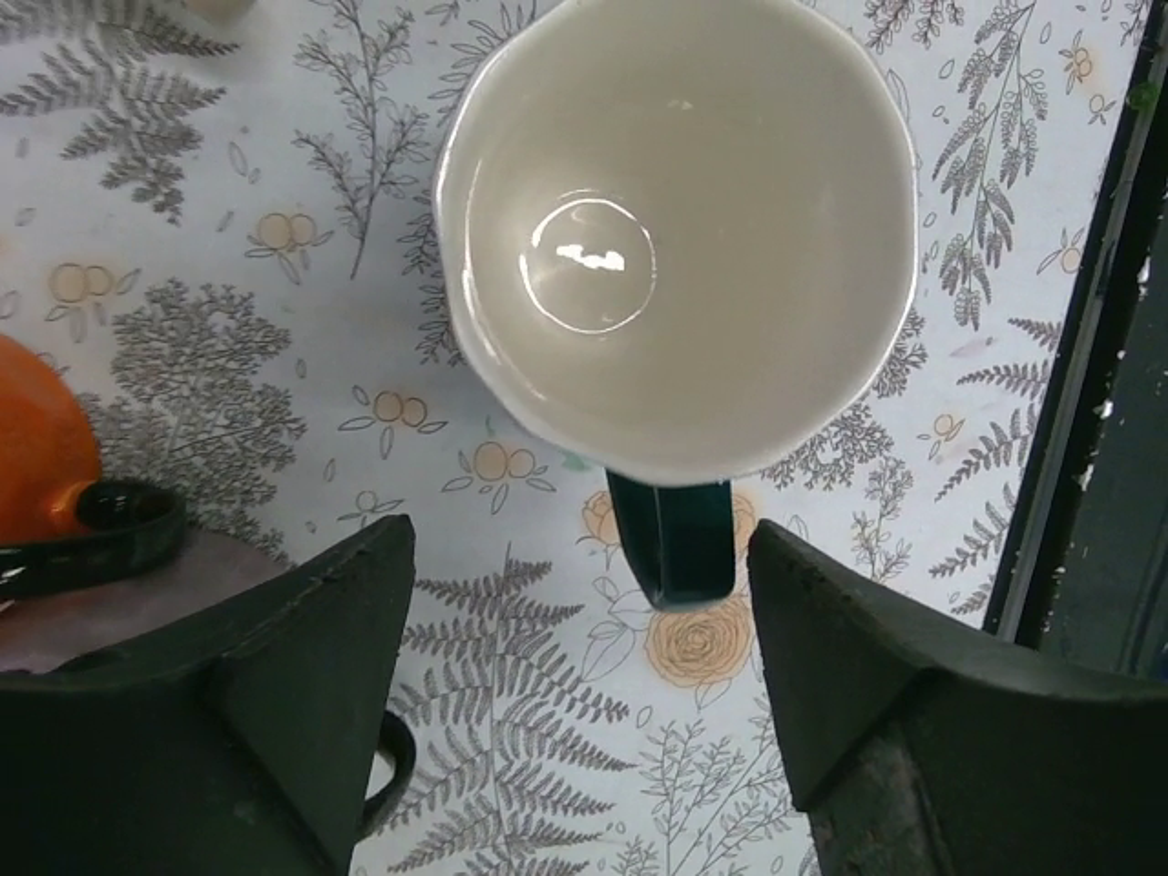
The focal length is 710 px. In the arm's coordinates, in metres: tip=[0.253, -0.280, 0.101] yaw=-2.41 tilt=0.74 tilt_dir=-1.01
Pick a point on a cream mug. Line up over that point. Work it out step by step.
Cream mug: at (623, 287)
Spot straight below the gripper: (541, 465)
Offset right in the picture ≈ 0.026 m
Offset up in the picture ≈ 0.059 m
Picture right, in the arm's axes = (cos(yaw), sin(yaw)) = (cos(-2.41), sin(-2.41)) = (-0.744, -0.668)
Picture up, in the arm's axes = (-sin(yaw), cos(yaw)) = (0.668, -0.744)
Move = offset right · picture right + offset up · picture up = 0.026 · (-0.744, -0.668) + 0.059 · (0.668, -0.744) = (0.020, -0.061) m
New position = tip + move = (0.253, -0.280) + (0.020, -0.061) = (0.273, -0.341) m
Length of the move = √(0.020² + (-0.061)²) = 0.064 m
Lined up before the move (within 0.02 m)? 0.064 ≥ 0.02, so no
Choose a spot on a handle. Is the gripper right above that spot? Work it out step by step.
Handle: at (676, 530)
Spot straight below the gripper: (541, 465)
Offset right in the picture ≈ 0.017 m
Offset up in the picture ≈ 0.004 m
Picture right, in the arm's axes = (cos(yaw), sin(yaw)) = (cos(-2.41), sin(-2.41)) = (-0.744, -0.668)
Picture up, in the arm's axes = (-sin(yaw), cos(yaw)) = (0.668, -0.744)
Move = offset right · picture right + offset up · picture up = 0.017 · (-0.744, -0.668) + 0.004 · (0.668, -0.744) = (-0.010, -0.014) m
New position = tip + move = (0.253, -0.280) + (-0.010, -0.014) = (0.243, -0.294) m
Length of the move = √((-0.010)² + (-0.014)²) = 0.017 m
Lined up (within 0.02 m)? 0.017 < 0.02, so yes
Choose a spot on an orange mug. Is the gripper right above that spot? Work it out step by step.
Orange mug: at (86, 515)
Spot straight below the gripper: (541, 465)
Offset right in the picture ≈ -0.129 m
Offset up in the picture ≈ -0.007 m
Picture right, in the arm's axes = (cos(yaw), sin(yaw)) = (cos(-2.41), sin(-2.41)) = (-0.744, -0.668)
Picture up, in the arm's axes = (-sin(yaw), cos(yaw)) = (0.668, -0.744)
Move = offset right · picture right + offset up · picture up = -0.129 · (-0.744, -0.668) + (-0.007) · (0.668, -0.744) = (0.091, 0.091) m
New position = tip + move = (0.253, -0.280) + (0.091, 0.091) = (0.344, -0.189) m
Length of the move = √(0.091² + 0.091²) = 0.129 m
Lined up (within 0.02 m)? 0.129 ≥ 0.02, so no
